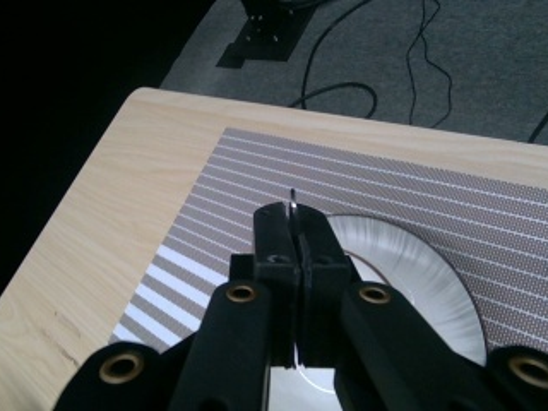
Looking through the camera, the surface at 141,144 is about 47.8 centimetres away.
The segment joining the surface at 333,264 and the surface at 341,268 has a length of 0.2 centimetres.
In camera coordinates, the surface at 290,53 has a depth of 143.9 centimetres.
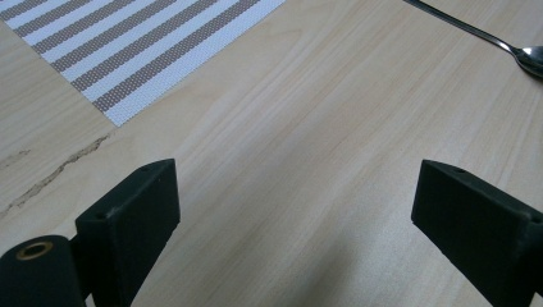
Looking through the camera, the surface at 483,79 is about 18.2 centimetres away.
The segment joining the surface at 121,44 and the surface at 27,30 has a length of 6.6 centimetres.
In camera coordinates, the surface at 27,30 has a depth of 18.9 centimetres.
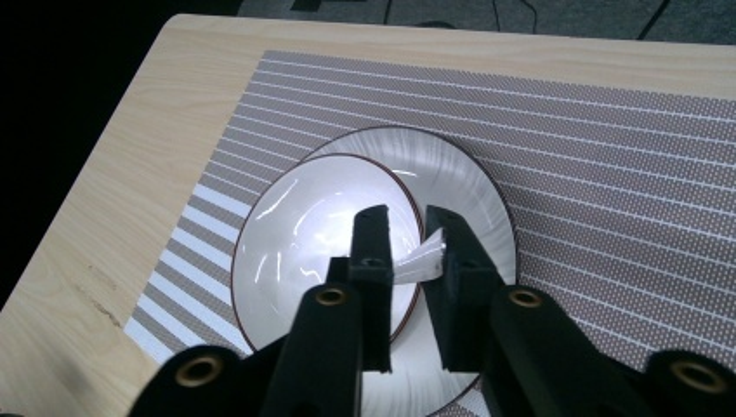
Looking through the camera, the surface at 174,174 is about 38.3 centimetres away.
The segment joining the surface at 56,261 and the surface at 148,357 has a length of 20.7 centimetres.
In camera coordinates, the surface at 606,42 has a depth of 23.9 centimetres.
